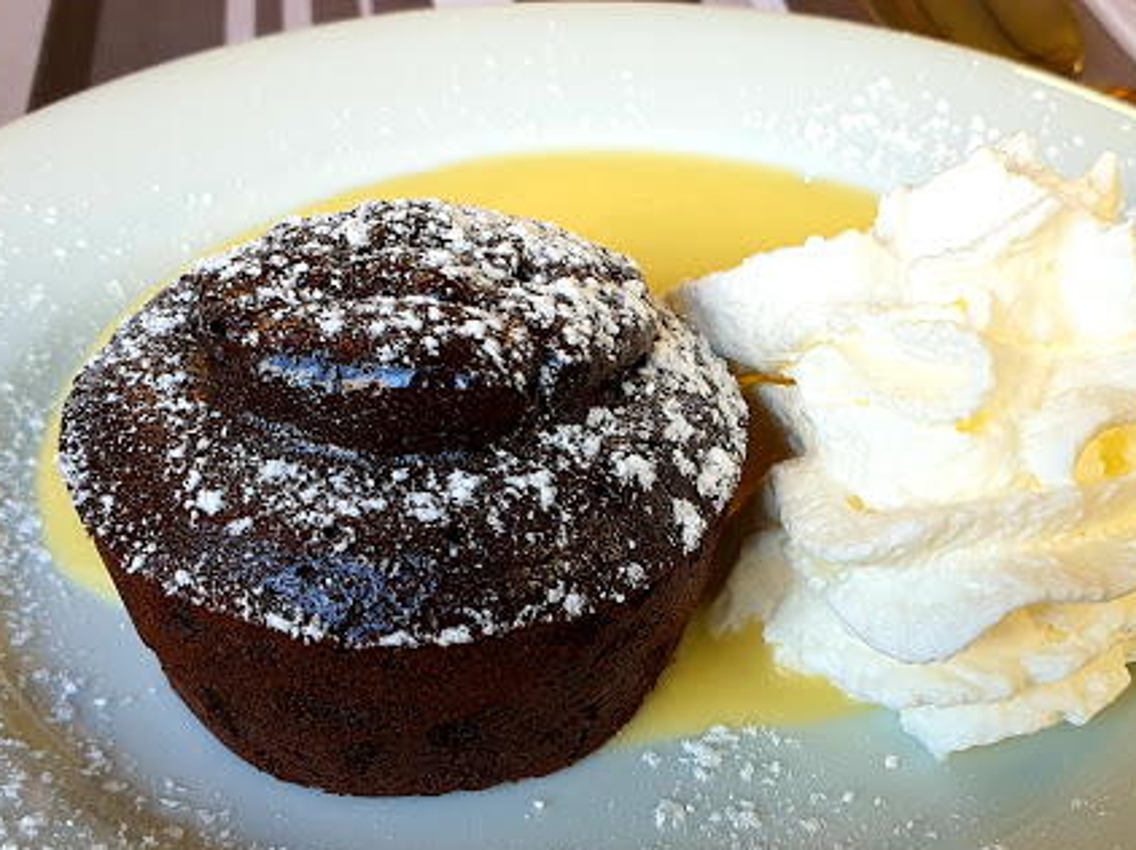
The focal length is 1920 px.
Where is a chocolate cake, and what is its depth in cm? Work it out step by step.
Pixel: (405, 490)
Edges: (71, 485), (728, 501)
Span in the image = sqrt((728 - 71)^2 + (501 - 485)^2) = 657 px
Actual span ≈ 7.3 cm
Depth = focal length * actual span / span in the image = 1920 * 7.3 / 657 = 21.3 cm
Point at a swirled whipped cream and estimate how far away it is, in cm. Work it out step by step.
Pixel: (994, 450)
Edges: (913, 186), (1075, 719)
Span in the image = sqrt((1075 - 913)^2 + (719 - 186)^2) = 557 px
Actual span ≈ 6.5 cm
Depth = focal length * actual span / span in the image = 1920 * 6.5 / 557 = 22.4 cm
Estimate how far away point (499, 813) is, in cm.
22.4
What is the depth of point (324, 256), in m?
0.22
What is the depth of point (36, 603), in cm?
24.3
